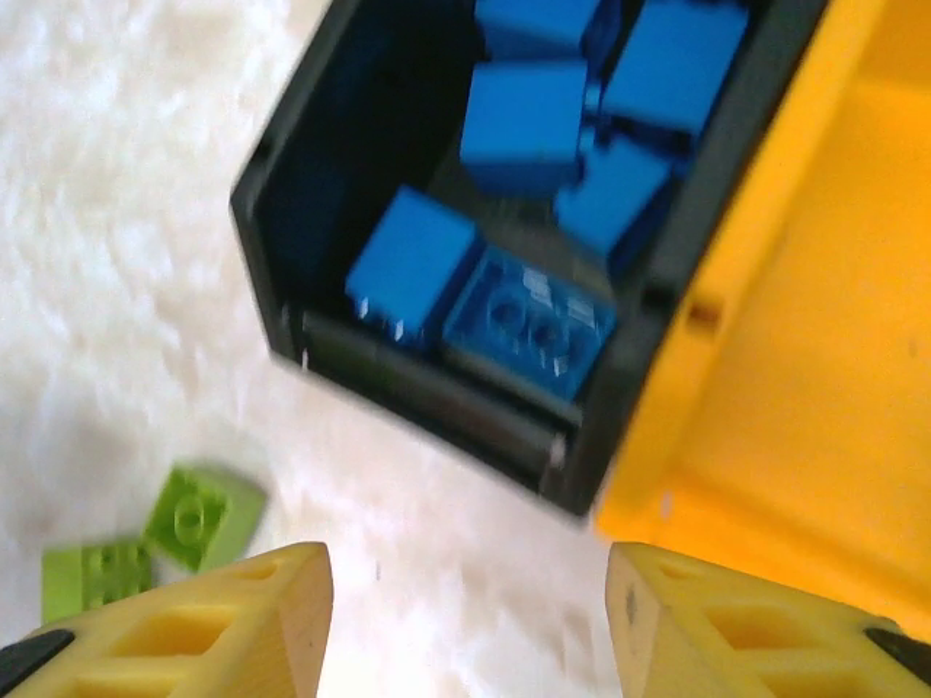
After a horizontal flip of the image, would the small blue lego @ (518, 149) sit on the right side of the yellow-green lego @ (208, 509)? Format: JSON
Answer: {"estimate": "no"}
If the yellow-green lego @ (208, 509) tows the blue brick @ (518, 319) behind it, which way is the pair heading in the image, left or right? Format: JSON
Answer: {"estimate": "left"}
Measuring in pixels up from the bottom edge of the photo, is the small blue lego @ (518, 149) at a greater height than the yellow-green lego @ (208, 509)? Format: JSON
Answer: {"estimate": "yes"}
